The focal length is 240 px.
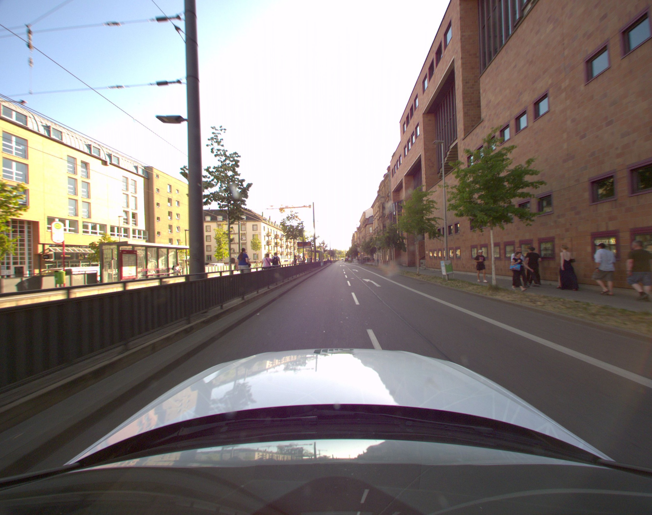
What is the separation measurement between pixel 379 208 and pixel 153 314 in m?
50.8

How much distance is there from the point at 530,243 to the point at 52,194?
47896mm

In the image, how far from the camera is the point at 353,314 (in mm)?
6811

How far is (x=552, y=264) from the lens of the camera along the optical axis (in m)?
10.7

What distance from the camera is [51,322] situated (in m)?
2.55

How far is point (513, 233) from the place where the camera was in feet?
42.9

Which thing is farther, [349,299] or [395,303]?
[349,299]

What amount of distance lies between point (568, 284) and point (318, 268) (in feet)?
86.9

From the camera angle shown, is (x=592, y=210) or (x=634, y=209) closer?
(x=634, y=209)

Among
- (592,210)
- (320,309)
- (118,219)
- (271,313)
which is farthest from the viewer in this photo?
(118,219)

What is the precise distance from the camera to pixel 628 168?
25.4 ft

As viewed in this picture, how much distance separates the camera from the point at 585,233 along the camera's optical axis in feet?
30.2

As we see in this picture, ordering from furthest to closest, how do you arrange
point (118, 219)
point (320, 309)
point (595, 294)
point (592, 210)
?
point (118, 219)
point (592, 210)
point (595, 294)
point (320, 309)

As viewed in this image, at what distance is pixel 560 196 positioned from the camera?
1021cm

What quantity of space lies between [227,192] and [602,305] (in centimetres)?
1159

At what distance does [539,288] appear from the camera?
391 inches

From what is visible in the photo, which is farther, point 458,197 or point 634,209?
point 458,197

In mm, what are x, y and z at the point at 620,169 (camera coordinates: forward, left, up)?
(7940, -9432, 2782)

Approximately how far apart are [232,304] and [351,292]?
18.5ft

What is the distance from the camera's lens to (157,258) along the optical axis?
807 inches

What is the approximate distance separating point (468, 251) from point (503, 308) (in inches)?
460

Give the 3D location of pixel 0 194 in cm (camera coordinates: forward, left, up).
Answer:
(1002, 1356, 251)

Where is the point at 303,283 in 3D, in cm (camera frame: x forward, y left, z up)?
(1556, 172, -171)
